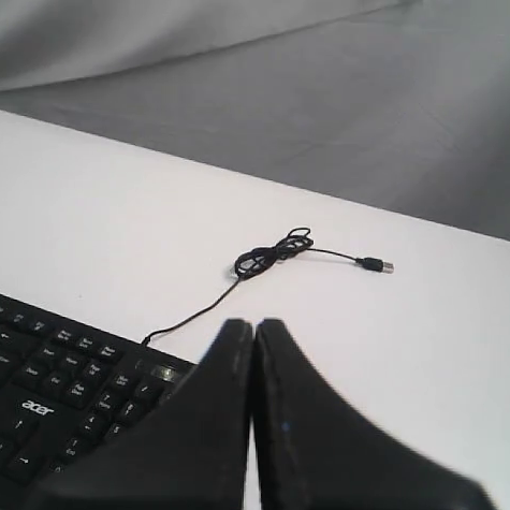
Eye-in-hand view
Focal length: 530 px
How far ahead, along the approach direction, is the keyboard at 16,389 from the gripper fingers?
Still 0.215 m.
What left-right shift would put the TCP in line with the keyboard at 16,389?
It comes to 0.160 m left.
